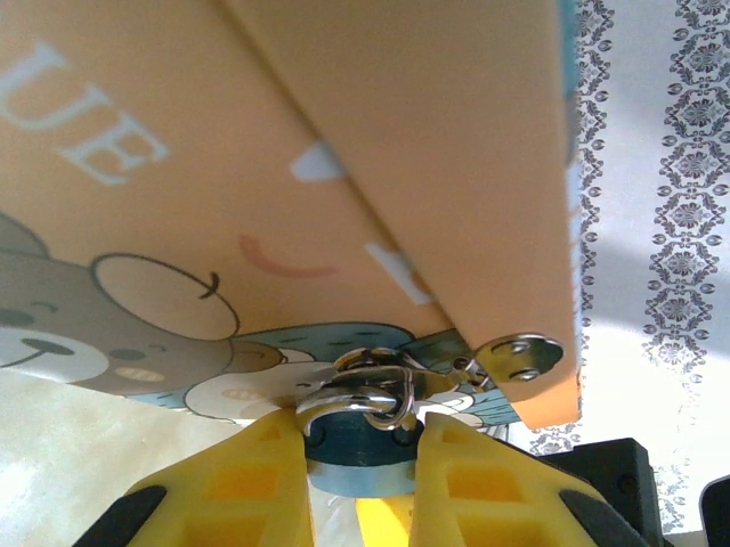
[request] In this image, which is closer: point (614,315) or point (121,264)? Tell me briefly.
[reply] Point (121,264) is closer to the camera.
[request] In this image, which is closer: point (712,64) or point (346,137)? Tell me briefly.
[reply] Point (346,137) is closer to the camera.
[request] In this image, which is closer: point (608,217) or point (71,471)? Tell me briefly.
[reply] Point (71,471) is closer to the camera.
